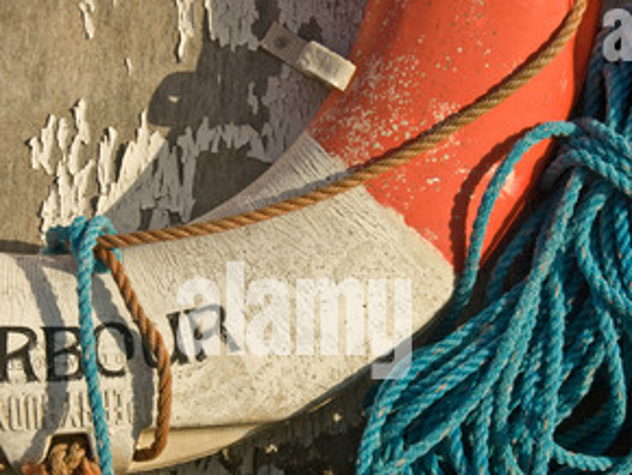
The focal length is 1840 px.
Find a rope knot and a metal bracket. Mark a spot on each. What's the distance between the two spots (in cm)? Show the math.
Rope knot: at (622, 168), depth ~ 127.1 cm
Metal bracket: at (308, 57), depth ~ 132.7 cm
Gap across the image ~ 23.2 cm
Depth gap = 132.7 - 127.1 = 5.6 cm
Distance = sqrt(gap across the image**2 + depth gap**2) = sqrt(23.2**2 + 5.6**2) = 23.9 cm
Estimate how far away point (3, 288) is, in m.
1.27
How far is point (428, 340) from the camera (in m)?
1.32
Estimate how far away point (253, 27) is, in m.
1.39
